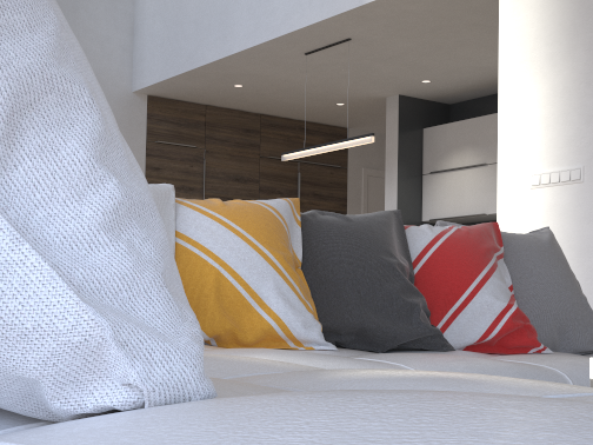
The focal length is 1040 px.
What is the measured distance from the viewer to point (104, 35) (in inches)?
345

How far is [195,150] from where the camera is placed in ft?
30.3

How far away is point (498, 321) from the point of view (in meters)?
2.92

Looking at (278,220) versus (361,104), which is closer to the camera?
(278,220)

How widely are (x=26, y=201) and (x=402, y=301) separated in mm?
2186

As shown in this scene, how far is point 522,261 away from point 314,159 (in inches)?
270

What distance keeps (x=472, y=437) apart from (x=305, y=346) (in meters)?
2.12

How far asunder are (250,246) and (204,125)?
689 centimetres

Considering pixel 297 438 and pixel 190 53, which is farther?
pixel 190 53

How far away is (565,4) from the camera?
5.30 metres

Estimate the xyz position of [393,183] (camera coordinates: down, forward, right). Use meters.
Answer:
(-0.33, 8.85, 0.80)

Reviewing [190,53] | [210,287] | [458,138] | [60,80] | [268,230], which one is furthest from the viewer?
[458,138]

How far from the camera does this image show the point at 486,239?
3123mm

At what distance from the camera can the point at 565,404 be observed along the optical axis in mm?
466

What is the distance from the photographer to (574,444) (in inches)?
13.9

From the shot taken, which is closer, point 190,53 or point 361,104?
point 190,53

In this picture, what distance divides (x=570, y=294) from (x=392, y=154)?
568 cm

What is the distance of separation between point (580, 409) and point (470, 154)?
27.1ft

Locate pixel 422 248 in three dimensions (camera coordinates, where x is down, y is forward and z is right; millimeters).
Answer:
(76, 2982, 354)

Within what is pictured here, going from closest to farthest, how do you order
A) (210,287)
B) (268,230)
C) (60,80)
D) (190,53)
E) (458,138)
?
(60,80) → (210,287) → (268,230) → (190,53) → (458,138)

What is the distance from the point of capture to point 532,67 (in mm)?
5428

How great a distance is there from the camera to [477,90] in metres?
8.73

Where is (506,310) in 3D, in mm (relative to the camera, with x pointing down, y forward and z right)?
(245, 2947, 580)
